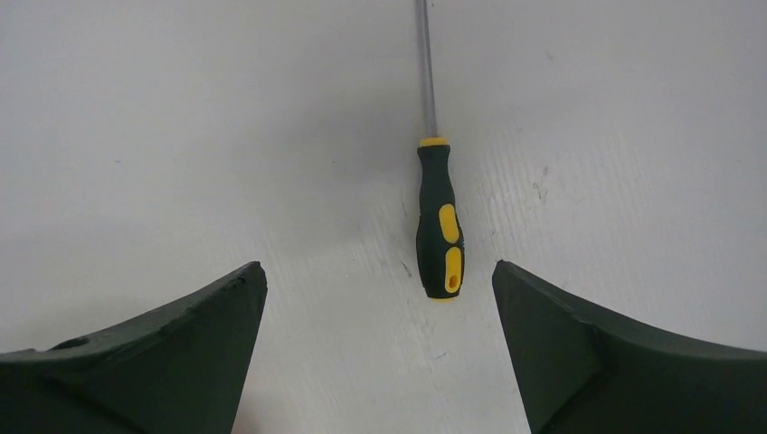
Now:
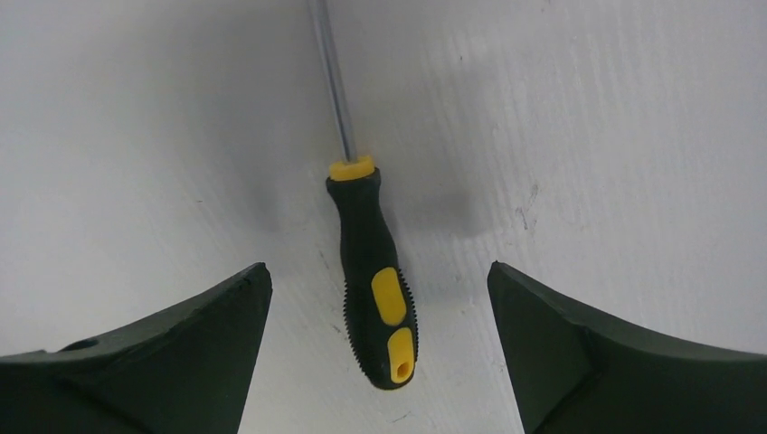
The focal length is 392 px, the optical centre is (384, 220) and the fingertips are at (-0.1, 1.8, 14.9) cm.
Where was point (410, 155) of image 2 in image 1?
[468, 141]
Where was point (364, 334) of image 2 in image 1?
[429, 249]
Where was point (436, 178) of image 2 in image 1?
[483, 158]
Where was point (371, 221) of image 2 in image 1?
[441, 174]
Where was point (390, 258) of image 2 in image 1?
[451, 199]
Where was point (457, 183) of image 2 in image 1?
[495, 161]
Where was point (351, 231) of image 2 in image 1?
[429, 177]
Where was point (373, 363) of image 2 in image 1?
[432, 270]
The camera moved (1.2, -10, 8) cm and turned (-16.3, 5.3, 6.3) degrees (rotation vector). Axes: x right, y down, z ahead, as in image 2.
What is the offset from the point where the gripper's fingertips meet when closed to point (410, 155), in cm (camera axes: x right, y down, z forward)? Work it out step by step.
Same point in image 1: (468, 141)
Lens distortion: small
Corrected for the turn = (468, 141) rotated by (16.3, -5.3, -6.3) degrees = (421, 9)
Disparity in y = 9 - 155 = -146 px
Pixels from centre = 9 - 220 = -211 px
Depth = (focal length × move down - pixels from centre × move ahead) / disparity = (392 × (-10) - (-211) × 8) / (-146) = (-3920 - (-1688)) / (-146) = -2232 / (-146) = 15.3 cm
Right of the camera = (x - centre x) × depth / focal length = (410 - 384) × 15.3 / 392 = 1.0 cm
Down from the camera = (y - centre y) × depth / focal length = (155 - 220) × 15.3 / 392 = -2.5 cm
From the fingertips = (right, down, depth) - fingertips = (1.0, -2.5, 15.3) - (-0.1, 1.8, 14.9) = (1.1, -4.3, 0.4) cm
Between the fingers? no
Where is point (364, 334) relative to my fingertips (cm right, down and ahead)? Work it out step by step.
Same point in image 1: (429, 249)
Lens distortion: small
Corrected for the turn = (429, 249) rotated by (16.3, -5.3, -6.3) degrees = (390, 133)
Disparity in y = 133 - 334 = -201 px
Pixels from centre = 133 - 220 = -87 px
Depth = (focal length × move down - pixels from centre × move ahead) / disparity = (392 × (-10) - (-87) × 8) / (-201) = (-3920 - (-696)) / (-201) = -3224 / (-201) = 16.0 cm
Right of the camera = (x - centre x) × depth / focal length = (364 - 384) × 16.0 / 392 = -0.8 cm
Down from the camera = (y - centre y) × depth / focal length = (334 - 220) × 16.0 / 392 = 4.7 cm
From the fingertips = (right, down, depth) - fingertips = (-0.8, 4.7, 16.0) - (-0.1, 1.8, 14.9) = (-0.7, 2.9, 1.1) cm
Between the fingers? no
